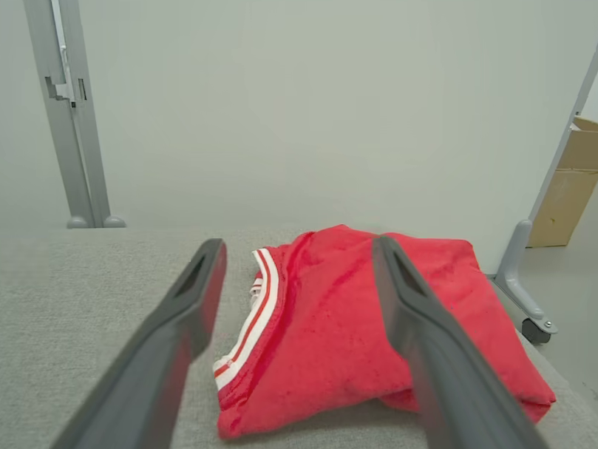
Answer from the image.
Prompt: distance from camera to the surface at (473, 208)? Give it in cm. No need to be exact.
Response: Approx. 86 cm.

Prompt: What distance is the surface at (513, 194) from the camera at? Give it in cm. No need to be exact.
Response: Approx. 86 cm.

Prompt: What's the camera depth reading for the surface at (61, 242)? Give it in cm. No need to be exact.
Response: Approx. 39 cm.

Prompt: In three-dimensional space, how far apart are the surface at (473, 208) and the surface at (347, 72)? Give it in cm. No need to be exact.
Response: Approx. 44 cm.

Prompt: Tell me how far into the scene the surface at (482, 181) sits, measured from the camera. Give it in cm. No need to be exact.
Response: Approx. 83 cm.

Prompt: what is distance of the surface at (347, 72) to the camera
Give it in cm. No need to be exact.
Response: Approx. 67 cm.

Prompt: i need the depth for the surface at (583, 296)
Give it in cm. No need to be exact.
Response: Approx. 121 cm.

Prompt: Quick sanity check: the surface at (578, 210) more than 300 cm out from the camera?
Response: No.

